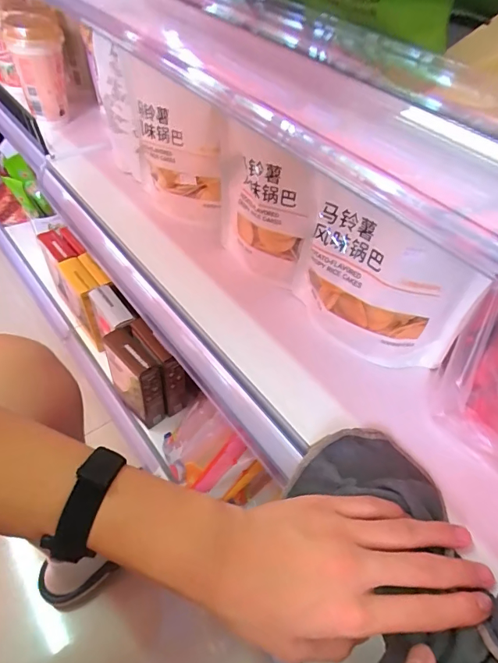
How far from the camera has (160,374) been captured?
65.8 centimetres

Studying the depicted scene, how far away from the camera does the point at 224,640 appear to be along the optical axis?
706mm

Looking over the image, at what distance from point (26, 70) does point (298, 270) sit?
0.538 meters

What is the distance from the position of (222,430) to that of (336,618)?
1.241 feet

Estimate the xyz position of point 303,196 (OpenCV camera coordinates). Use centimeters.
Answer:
(5.1, -12.6, 40.6)

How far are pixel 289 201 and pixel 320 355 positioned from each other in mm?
155

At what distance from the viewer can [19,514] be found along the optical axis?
25.9 centimetres

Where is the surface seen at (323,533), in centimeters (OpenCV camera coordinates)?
(4.9, 13.3, 28.7)

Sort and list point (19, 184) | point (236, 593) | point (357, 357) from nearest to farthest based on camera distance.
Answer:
point (236, 593), point (357, 357), point (19, 184)

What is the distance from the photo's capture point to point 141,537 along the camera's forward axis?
0.884 feet

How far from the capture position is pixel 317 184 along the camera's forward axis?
38.2cm

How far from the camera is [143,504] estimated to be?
278 millimetres

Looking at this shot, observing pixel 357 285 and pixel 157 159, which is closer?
pixel 357 285

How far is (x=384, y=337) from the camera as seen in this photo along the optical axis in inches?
15.67

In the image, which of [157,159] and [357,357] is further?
[157,159]

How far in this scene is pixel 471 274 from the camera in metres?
0.345

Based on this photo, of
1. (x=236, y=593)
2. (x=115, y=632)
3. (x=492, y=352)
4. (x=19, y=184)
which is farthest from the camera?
(x=19, y=184)

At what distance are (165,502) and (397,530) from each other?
15.8cm

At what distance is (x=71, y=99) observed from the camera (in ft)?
2.665

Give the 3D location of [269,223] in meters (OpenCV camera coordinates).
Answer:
(0.021, -0.110, 0.441)

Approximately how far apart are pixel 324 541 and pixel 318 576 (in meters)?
0.021

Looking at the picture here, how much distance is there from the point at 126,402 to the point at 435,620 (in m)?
0.560

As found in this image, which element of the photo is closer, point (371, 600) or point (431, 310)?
point (371, 600)
